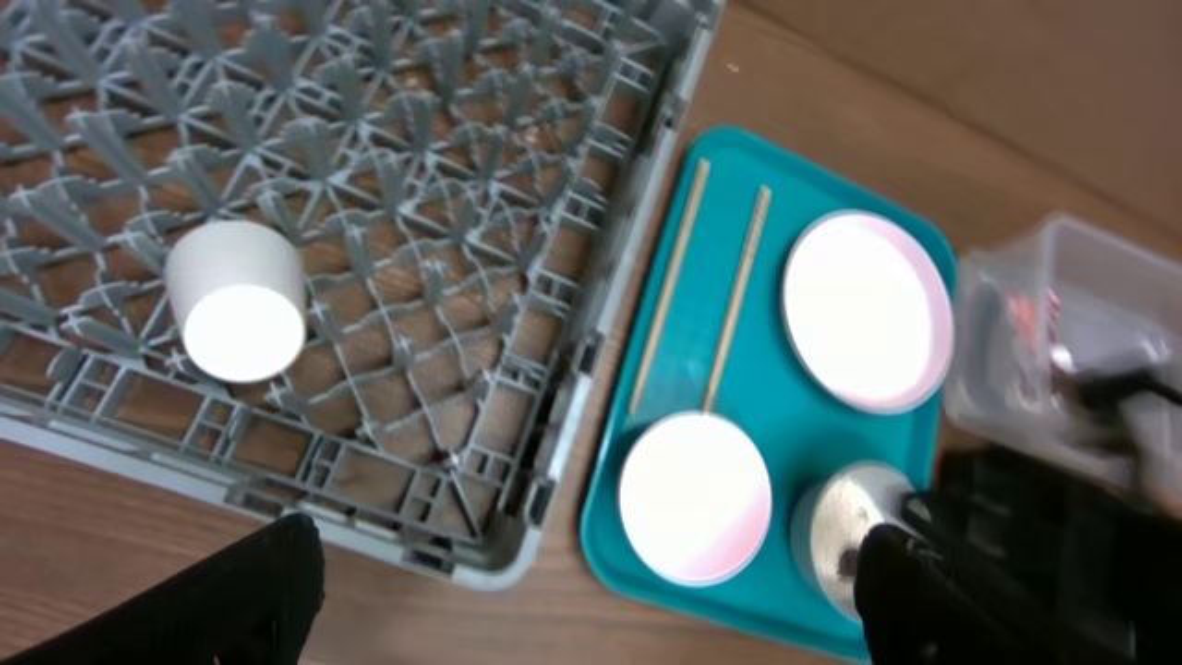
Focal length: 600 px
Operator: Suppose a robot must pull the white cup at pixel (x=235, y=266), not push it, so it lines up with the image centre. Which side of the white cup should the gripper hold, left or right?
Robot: right
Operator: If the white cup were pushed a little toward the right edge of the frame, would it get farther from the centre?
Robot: no
